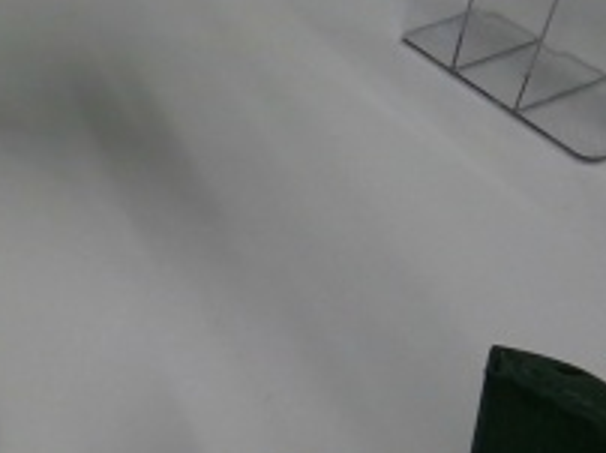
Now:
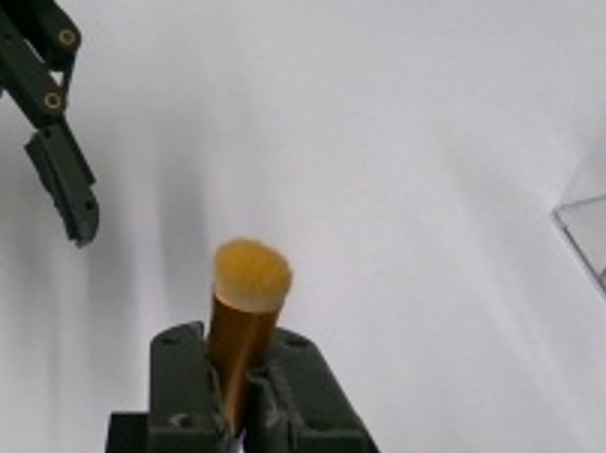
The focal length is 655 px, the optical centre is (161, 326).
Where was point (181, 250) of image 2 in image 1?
[85, 112]
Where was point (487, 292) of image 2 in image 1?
[366, 95]
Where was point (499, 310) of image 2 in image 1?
[380, 104]
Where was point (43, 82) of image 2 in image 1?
out of view
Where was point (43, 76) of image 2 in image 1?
out of view
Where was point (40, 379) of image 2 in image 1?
out of view
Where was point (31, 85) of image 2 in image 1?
out of view
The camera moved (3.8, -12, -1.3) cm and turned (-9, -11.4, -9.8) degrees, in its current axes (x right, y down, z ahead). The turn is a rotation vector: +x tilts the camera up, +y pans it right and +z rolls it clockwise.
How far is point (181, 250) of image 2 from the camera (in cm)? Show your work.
In image 1: (85, 112)
Lens distortion: small
With the camera's turn undone = (85, 112) rotated by (9, 11.4, 9.8) degrees = (264, -9)
Disparity in y = -9 - 250 = -259 px
Pixels from centre = -9 - 326 = -335 px
Depth = (focal length * move down - pixels from centre * move ahead) / disparity = (655 * (-12) - (-335) * (-1.3)) / (-259) = (-7860 - 435.5) / (-259) = -8295.5 / (-259) = 32.0 cm
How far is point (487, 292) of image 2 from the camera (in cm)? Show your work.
In image 1: (366, 95)
Lens distortion: small
With the camera's turn undone = (366, 95) rotated by (9, 11.4, 9.8) degrees = (596, 0)
Disparity in y = 0 - 292 = -292 px
Pixels from centre = 0 - 326 = -326 px
Depth = (focal length * move down - pixels from centre * move ahead) / disparity = (655 * (-12) - (-326) * (-1.3)) / (-292) = (-7860 - 423.8) / (-292) = -8283.8 / (-292) = 28.4 cm
